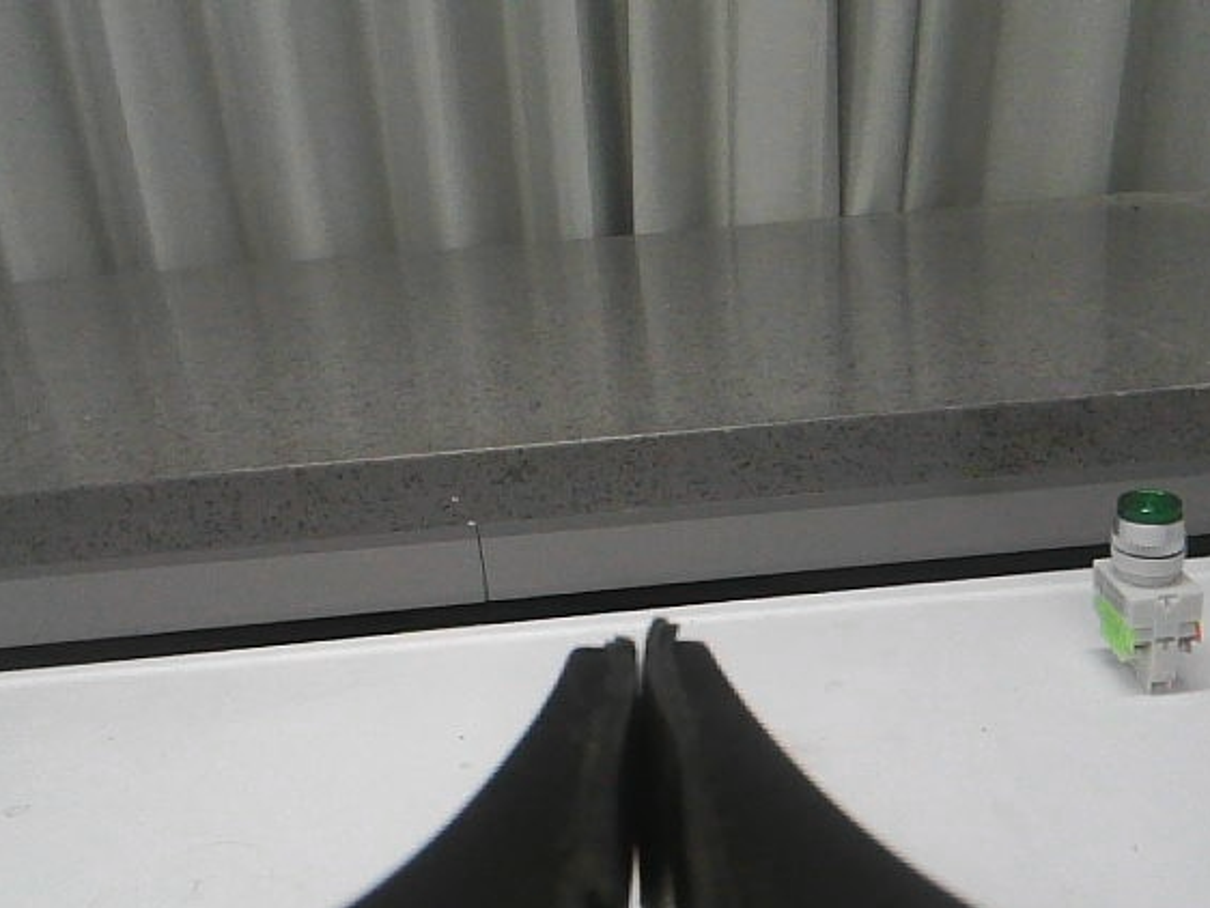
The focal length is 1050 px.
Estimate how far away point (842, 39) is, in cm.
105.3
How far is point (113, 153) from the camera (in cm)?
103.9
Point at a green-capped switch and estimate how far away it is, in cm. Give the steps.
Position in the image: (1146, 625)
Opposite edges: (1125, 493), (1168, 686)
Apparent size = √((1168 − 1125)² + (686 − 493)²) = 198 px
Real size ≈ 8.3 cm
Depth = focal length × real size / apparent size = 1050 × 8.3 / 198 = 44.0 cm
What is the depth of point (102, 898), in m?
0.38
